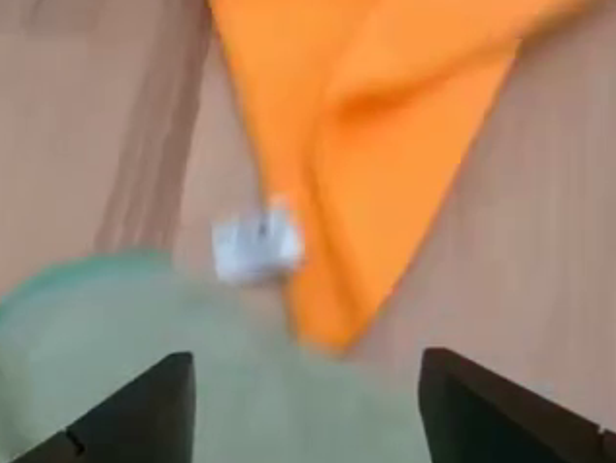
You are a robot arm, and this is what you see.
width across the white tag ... 29 mm
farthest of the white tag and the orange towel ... the orange towel
